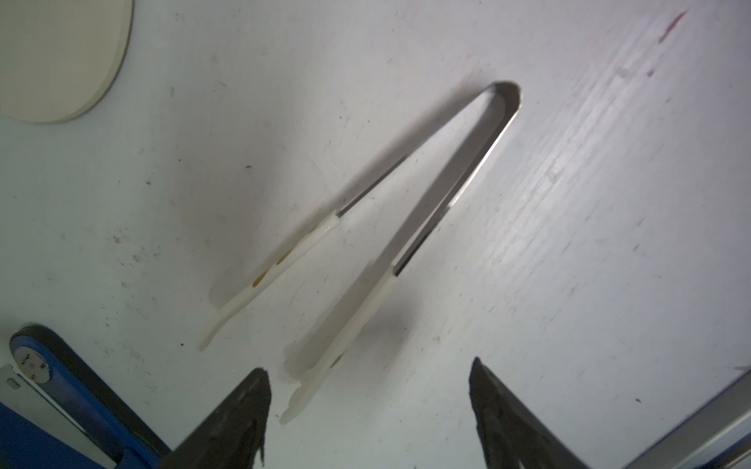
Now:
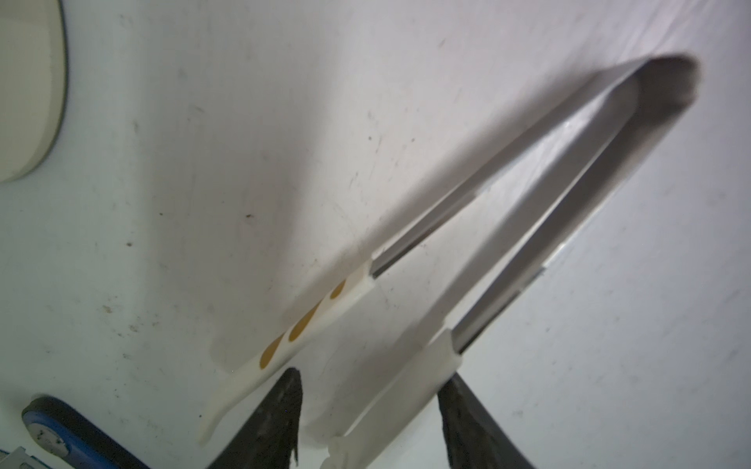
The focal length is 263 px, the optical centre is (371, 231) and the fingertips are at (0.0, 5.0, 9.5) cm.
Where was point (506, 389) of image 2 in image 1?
[429, 318]
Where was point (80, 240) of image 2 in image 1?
[106, 177]
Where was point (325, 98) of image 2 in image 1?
[312, 86]
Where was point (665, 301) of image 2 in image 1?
[528, 248]
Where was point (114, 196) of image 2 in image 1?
[142, 142]
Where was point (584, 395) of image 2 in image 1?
[482, 323]
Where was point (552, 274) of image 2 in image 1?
[457, 225]
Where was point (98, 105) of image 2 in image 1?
[146, 73]
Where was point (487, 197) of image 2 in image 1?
[416, 166]
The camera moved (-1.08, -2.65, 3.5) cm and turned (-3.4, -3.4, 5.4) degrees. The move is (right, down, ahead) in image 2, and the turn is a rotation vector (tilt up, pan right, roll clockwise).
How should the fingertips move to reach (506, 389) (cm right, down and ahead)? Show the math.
Same point in image 1: (429, 318)
Lens distortion: small
Corrected for the turn = (429, 318) rotated by (3.4, 3.4, -5.4) degrees = (452, 296)
Parallax in y = 296 − 389 = -93 px
Pixels from centre = 296 − 231 = 65 px
Depth = (focal length × move down − pixels from centre × move ahead) / parallax = (263 × (-2.65) − 65 × 3.5) / (-93) = (-696.95 − 227.5) / (-93) = -924.45 / (-93) = 9.9 cm
Right of the camera ≈ 5.1 cm
Down from the camera ≈ 5.6 cm
Offset = (right, down, depth) − fingertips = (5.1, 5.6, 9.9) − (0.0, 5.0, 9.5) = (5.1, 0.6, 0.4) cm
Between the fingers? no
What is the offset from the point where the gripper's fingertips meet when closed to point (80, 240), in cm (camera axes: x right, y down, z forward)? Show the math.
Same point in image 1: (106, 177)
Lens distortion: small, but non-square pixels can throw off triangulation
Depth by eye ≈ 11.5 cm
Right of the camera = (x − centre x) × depth / focal length = (80 − 371) × 11.5 / 263 = -12.7 cm
Down from the camera = (y − centre y) × depth / focal length = (240 − 231) × 11.5 / 263 = 0.4 cm
Offset = (right, down, depth) − fingertips = (-12.7, 0.4, 11.5) − (0.0, 5.0, 9.5) = (-12.7, -4.6, 2.0) cm
Between the fingers? no
